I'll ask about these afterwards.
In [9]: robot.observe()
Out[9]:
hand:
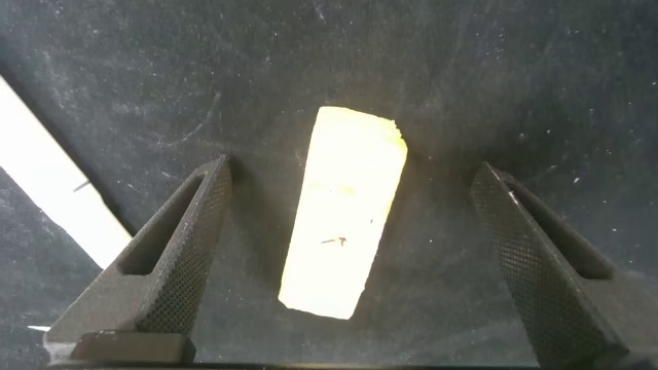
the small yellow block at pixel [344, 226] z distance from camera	3.8 in
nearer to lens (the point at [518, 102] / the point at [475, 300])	The point at [518, 102]
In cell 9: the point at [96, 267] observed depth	6.0 in
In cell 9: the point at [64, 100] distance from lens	4.6 in
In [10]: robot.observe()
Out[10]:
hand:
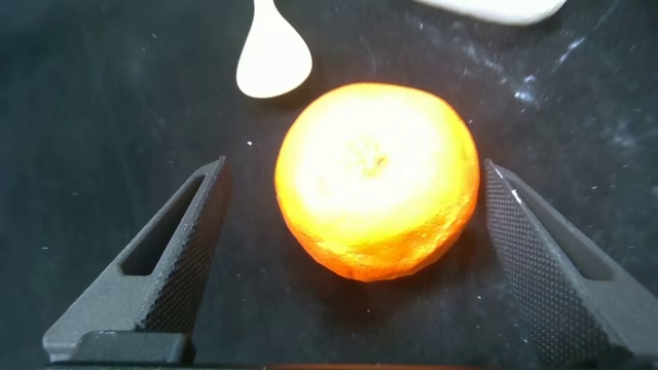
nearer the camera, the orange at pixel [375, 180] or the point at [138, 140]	The orange at pixel [375, 180]
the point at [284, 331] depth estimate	5.7 in
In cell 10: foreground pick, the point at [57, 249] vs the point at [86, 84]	The point at [57, 249]
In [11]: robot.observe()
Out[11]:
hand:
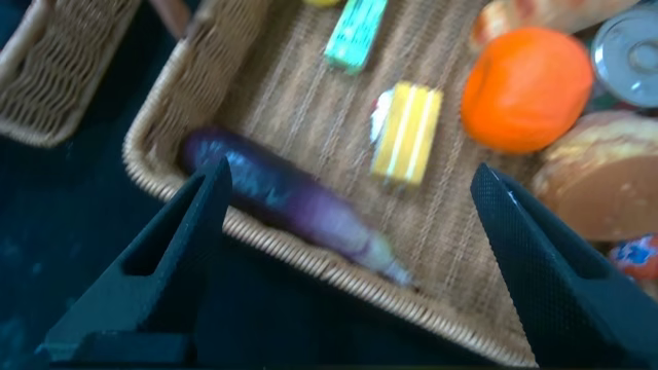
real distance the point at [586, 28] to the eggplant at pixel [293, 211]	8.4 in
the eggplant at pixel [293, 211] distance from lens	7.9 in
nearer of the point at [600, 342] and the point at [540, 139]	The point at [600, 342]
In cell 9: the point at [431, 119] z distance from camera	4.5 in
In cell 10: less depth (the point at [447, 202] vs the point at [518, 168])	The point at [447, 202]
